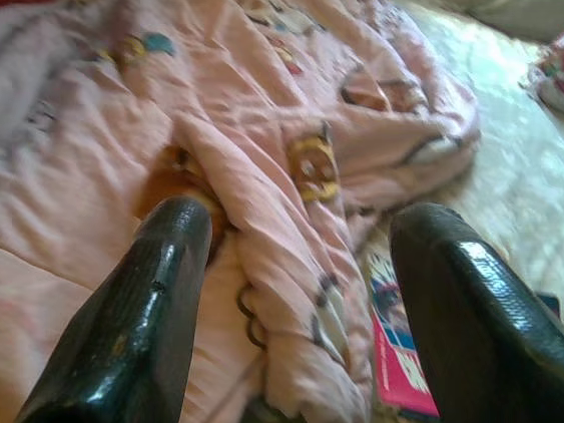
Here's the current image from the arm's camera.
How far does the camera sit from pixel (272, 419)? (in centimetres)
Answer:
29.8 cm
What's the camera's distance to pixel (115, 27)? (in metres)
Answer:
0.560 m
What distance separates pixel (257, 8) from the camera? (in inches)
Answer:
31.0 in
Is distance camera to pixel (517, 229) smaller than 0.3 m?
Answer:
nope
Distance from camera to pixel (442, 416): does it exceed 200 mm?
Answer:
nope
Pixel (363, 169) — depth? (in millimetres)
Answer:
454 mm
